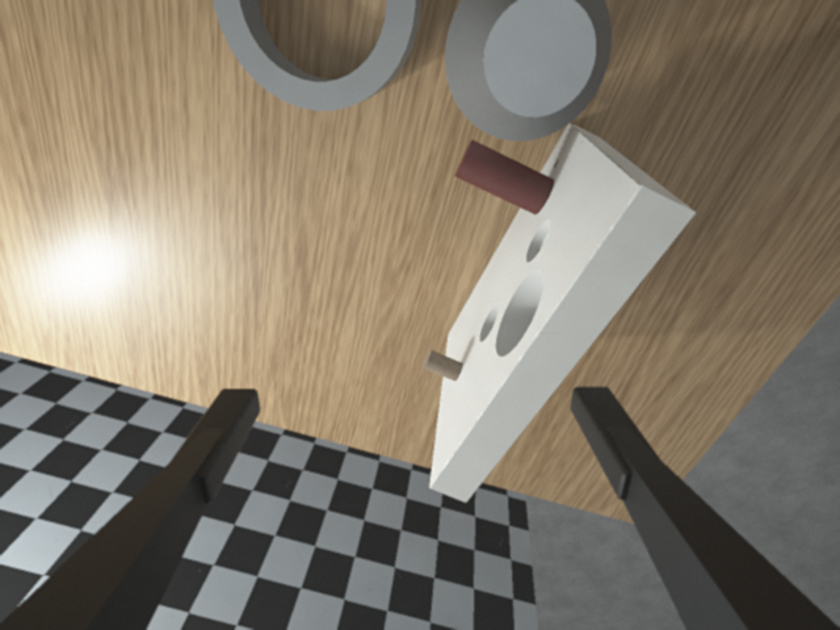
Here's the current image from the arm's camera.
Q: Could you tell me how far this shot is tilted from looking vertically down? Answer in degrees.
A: 31
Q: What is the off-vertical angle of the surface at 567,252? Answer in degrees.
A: 0
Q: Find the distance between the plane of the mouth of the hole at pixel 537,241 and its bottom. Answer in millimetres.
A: 6
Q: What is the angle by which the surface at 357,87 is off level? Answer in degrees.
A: 0
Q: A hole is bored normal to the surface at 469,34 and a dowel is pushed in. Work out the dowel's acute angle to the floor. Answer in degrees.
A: 29
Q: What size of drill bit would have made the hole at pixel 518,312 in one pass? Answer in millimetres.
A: 43
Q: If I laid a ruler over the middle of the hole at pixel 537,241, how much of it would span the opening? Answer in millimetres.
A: 23
